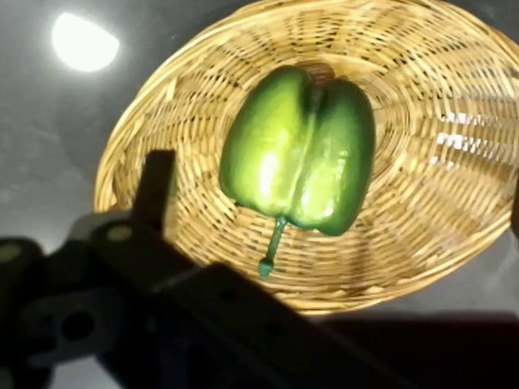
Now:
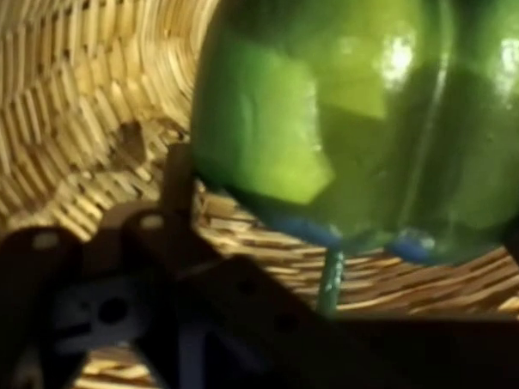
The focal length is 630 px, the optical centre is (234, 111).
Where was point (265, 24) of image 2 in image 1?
[248, 140]
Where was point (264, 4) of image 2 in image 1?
[249, 132]
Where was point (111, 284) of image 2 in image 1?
on the gripper
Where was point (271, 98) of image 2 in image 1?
[246, 167]
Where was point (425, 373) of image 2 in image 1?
on the gripper
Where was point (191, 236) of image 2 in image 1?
on the gripper
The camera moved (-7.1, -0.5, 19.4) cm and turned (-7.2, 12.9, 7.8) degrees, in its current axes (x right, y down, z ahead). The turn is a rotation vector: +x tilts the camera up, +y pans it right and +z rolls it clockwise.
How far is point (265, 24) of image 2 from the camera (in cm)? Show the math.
Match in image 1: (248, 140)
Lens distortion: small
Corrected for the turn = (248, 140) rotated by (7.2, -12.9, -7.8) degrees = (103, 68)
Disparity in x = 103 − 265 = -162 px
Pixels from centre = 103 − 234 = -131 px
Depth = (focal length × move right − pixels from centre × move ahead) ÷ disparity = (630 × (-7.1) − (-131) × 19.4) ÷ (-162) = (-4473 − (-2541.4)) ÷ (-162) = -1931.6 ÷ (-162) = 11.9 cm
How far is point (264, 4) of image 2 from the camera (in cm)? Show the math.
Match in image 1: (249, 132)
Lens distortion: small
Corrected for the turn = (249, 132) rotated by (7.2, -12.9, -7.8) degrees = (103, 60)
Disparity in x = 103 − 264 = -161 px
Pixels from centre = 103 − 234 = -131 px
Depth = (focal length × move right − pixels from centre × move ahead) ÷ disparity = (630 × (-7.1) − (-131) × 19.4) ÷ (-161) = (-4473 − (-2541.4)) ÷ (-161) = -1931.6 ÷ (-161) = 12.0 cm
